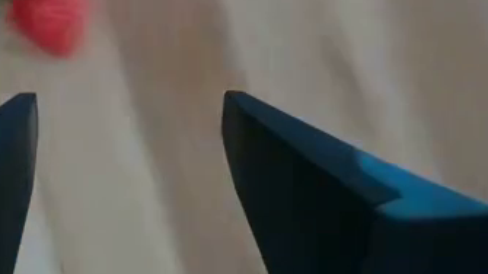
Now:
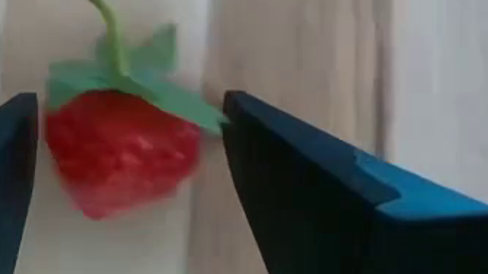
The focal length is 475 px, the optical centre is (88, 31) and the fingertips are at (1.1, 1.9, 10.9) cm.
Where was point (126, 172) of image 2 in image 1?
[63, 28]
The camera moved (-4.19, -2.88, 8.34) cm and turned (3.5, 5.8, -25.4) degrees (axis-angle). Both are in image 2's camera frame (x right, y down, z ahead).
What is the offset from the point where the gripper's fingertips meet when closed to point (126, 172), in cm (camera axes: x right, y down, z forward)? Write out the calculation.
Same point in image 1: (63, 28)
Lens distortion: small
With the camera's turn undone = (63, 28) rotated by (-3.5, -5.8, 25.4) degrees = (13, 35)
Shift in y = 35 − 172 = -137 px
Pixels from centre = 35 − 31 = 4 px
Depth = (focal length × move down − pixels from centre × move ahead) / shift = (475 × (-2.88) − 4 × 8.34) / (-137) = (-1368 − 33.36) / (-137) = -1401.36 / (-137) = 10.2 cm
Right of the camera = (x − centre x) × depth / focal length = (126 − 88) × 10.2 / 475 = 0.8 cm
Down from the camera = (y − centre y) × depth / focal length = (172 − 31) × 10.2 / 475 = 3.0 cm
From the fingertips = (right, down, depth) − fingertips = (0.8, 3.0, 10.2) − (1.1, 1.9, 10.9) = (-0.3, 1.1, -0.7) cm
Is that point where the fingertips would close? yes
